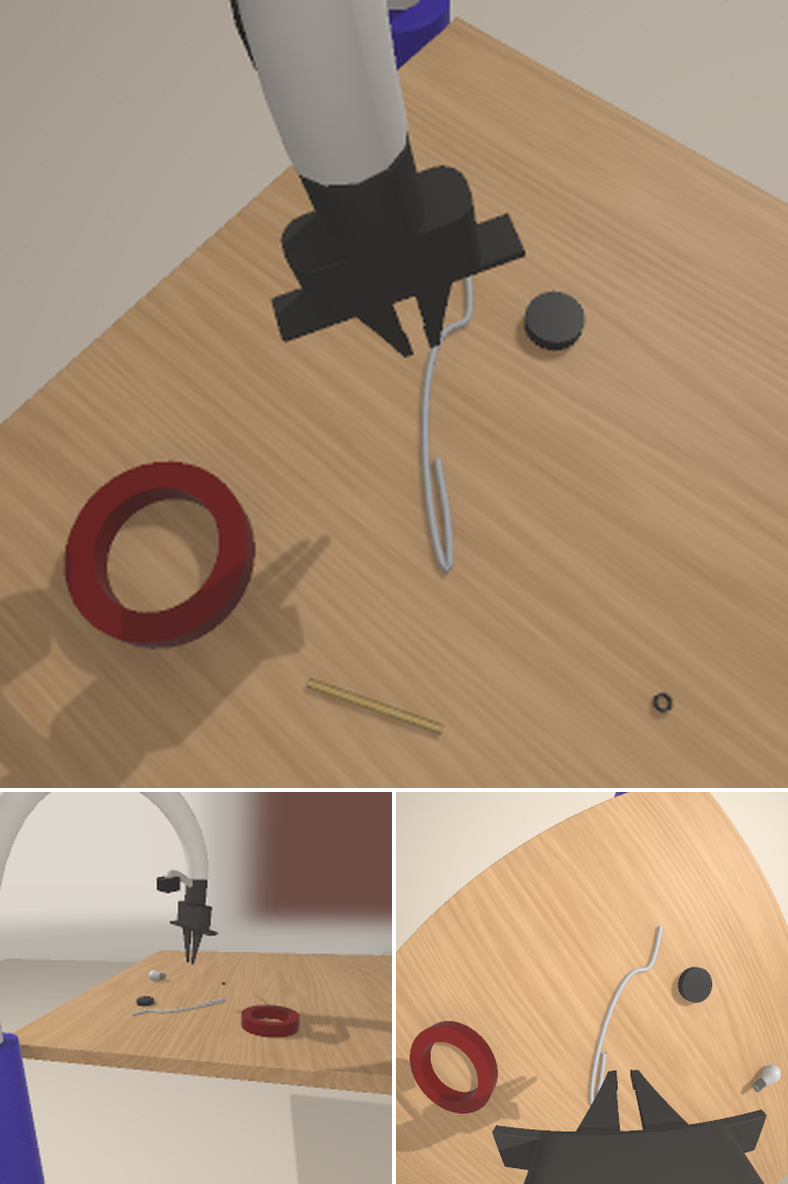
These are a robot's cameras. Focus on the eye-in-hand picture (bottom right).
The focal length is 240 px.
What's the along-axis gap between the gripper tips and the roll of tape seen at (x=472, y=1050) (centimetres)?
6.0 centimetres
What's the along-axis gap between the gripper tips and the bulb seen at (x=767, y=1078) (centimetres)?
11.9 centimetres
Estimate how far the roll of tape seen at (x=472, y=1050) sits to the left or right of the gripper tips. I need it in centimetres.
left by 15.2 centimetres
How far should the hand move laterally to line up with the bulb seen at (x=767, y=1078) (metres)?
right by 0.232 metres
